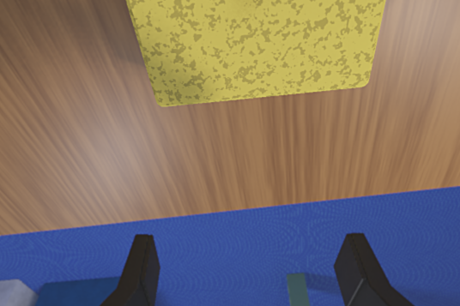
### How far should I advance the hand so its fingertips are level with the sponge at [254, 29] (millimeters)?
That'd be 70 millimeters.

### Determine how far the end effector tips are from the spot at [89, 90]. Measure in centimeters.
13.9 centimeters.

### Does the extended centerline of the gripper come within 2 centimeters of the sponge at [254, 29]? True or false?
False

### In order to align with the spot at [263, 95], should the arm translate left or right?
right

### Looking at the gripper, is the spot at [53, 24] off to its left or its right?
From what I can see, left.

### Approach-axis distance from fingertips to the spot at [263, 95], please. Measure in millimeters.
It's 71 millimeters.

